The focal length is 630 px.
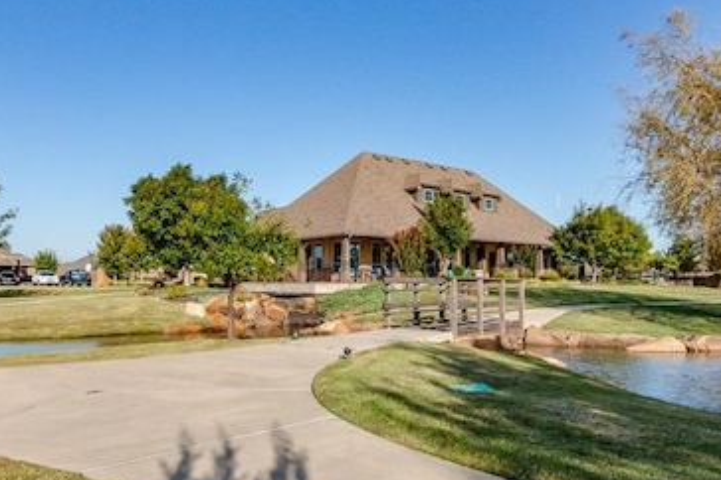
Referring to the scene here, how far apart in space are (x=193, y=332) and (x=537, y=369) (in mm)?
14697

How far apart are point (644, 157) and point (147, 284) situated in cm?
3831

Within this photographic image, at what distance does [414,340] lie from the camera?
43.1ft

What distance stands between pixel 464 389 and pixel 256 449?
12.8 ft

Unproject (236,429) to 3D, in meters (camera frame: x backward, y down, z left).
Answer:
(-5.80, 1.75, 1.14)

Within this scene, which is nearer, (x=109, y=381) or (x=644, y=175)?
(x=109, y=381)

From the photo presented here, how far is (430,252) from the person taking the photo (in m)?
32.6

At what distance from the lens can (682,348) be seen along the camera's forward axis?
15.6 m

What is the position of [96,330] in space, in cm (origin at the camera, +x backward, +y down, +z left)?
(-2238, 320, 931)

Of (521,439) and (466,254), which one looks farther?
(466,254)

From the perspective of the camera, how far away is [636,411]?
7.39 metres

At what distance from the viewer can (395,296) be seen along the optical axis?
25328mm

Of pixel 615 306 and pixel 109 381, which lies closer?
pixel 109 381

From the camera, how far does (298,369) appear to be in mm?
9358

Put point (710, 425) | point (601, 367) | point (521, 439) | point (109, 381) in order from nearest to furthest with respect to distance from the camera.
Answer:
point (521, 439)
point (710, 425)
point (109, 381)
point (601, 367)

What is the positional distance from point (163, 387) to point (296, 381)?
1.68 metres

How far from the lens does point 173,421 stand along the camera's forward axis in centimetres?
613

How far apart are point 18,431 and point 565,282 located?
35.9m

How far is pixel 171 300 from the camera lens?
3022 cm

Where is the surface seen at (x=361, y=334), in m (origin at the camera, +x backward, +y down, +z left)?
(-14.21, 2.14, -0.03)

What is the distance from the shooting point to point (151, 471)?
459 centimetres

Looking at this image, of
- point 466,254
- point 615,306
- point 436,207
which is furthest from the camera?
point 466,254

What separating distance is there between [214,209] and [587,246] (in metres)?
29.0
